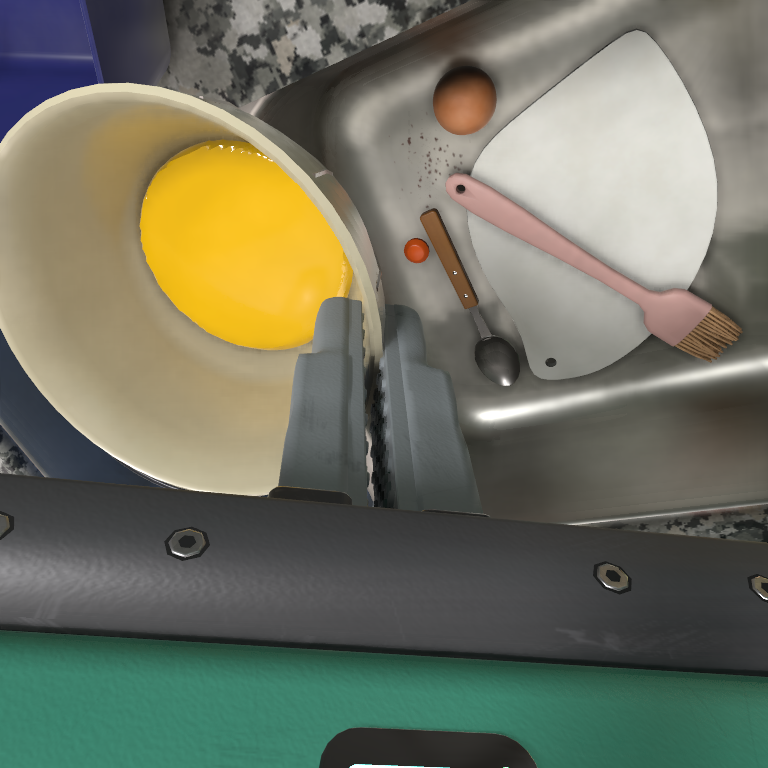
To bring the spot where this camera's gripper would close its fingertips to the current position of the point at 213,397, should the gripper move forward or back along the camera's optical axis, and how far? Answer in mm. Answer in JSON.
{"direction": "forward", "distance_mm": 33}

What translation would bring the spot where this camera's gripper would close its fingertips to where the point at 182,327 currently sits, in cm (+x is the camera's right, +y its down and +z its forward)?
(-6.0, -0.5, 3.9)

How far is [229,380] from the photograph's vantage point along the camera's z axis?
0.661 ft

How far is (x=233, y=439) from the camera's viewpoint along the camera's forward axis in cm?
18.7

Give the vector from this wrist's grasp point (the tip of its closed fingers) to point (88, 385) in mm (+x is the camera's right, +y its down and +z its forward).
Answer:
(-80, 13, 17)

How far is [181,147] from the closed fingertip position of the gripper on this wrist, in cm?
7.2

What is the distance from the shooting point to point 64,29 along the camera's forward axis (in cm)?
32.4

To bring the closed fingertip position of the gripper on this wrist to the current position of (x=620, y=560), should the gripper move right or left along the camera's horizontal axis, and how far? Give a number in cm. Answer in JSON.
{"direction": "right", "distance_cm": 3.5}

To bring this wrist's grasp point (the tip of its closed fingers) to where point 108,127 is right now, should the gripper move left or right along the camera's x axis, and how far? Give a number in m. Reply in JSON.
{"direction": "left", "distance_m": 0.060}

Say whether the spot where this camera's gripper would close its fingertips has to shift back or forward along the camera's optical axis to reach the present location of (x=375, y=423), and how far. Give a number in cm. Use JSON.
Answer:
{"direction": "back", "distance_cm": 2.4}

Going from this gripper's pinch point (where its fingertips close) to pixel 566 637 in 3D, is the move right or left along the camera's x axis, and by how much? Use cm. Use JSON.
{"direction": "right", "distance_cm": 2.5}

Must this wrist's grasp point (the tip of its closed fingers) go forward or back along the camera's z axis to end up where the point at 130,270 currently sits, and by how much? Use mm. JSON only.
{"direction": "forward", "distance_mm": 28}

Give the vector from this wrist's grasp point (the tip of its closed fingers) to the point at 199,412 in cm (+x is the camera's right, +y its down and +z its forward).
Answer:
(-5.2, 2.2, 2.9)

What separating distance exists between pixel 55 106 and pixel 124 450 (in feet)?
0.30

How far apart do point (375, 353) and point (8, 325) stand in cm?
10.0

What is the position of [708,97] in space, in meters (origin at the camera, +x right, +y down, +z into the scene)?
(0.212, -0.187, 0.411)

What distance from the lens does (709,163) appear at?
426 mm

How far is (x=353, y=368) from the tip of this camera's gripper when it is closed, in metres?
0.04

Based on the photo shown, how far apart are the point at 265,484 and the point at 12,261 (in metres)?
0.09

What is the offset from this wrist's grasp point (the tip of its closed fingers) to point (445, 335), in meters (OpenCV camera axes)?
(0.059, -0.030, 0.391)
